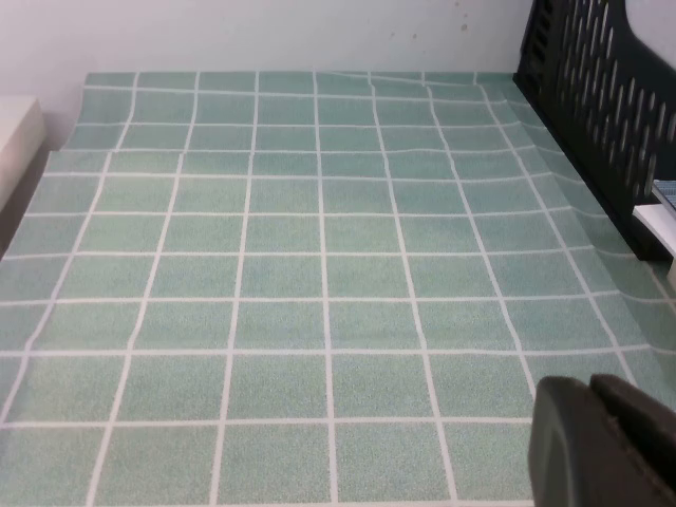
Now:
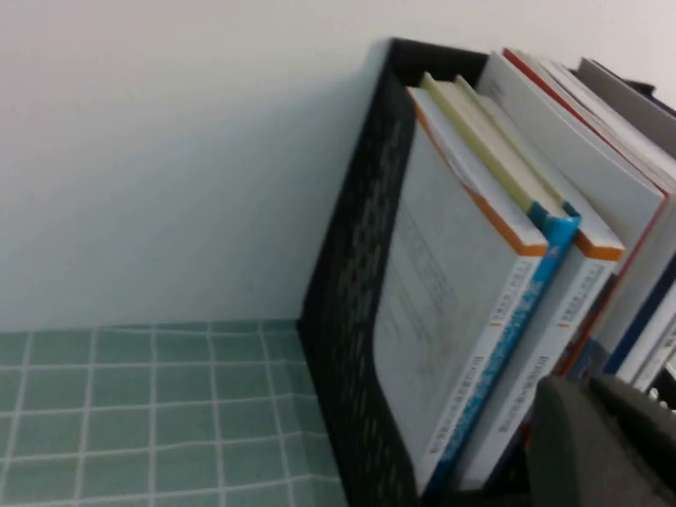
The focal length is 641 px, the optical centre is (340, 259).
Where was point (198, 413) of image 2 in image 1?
[423, 132]
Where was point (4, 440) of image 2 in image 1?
[246, 140]
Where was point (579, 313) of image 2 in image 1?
out of view
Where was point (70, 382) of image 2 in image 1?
[298, 107]
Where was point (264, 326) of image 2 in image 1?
[480, 78]
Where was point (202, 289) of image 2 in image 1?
[419, 25]
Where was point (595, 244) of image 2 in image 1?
out of view
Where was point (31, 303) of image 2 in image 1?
[258, 39]
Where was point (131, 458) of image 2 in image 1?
[364, 157]
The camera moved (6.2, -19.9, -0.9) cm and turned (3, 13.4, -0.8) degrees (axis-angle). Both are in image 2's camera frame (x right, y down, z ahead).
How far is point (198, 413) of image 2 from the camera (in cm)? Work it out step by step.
Match in image 1: (423, 132)
Lens distortion: small
Without the rotation = (423, 132) rotated by (-3, -13.4, 0.8) degrees = (274, 167)
Disparity in y = 167 - 413 = -246 px
Pixels from centre = 167 - 259 = -92 px
Depth = (focal length · move down - pixels from centre · move ahead) / disparity = (641 · (-19.9) - (-92) · (-0.9)) / (-246) = (-12755.9 - 82.8) / (-246) = -12838.7 / (-246) = 52.2 cm
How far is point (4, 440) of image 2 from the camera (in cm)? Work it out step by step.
Match in image 1: (246, 140)
Lens distortion: small
Without the rotation = (246, 140) rotated by (-3, -13.4, 0.8) degrees = (88, 166)
Disparity in y = 166 - 440 = -274 px
Pixels from centre = 166 - 259 = -93 px
Depth = (focal length · move down - pixels from centre · move ahead) / disparity = (641 · (-19.9) - (-93) · (-0.9)) / (-274) = (-12755.9 - 83.7) / (-274) = -12839.6 / (-274) = 46.9 cm
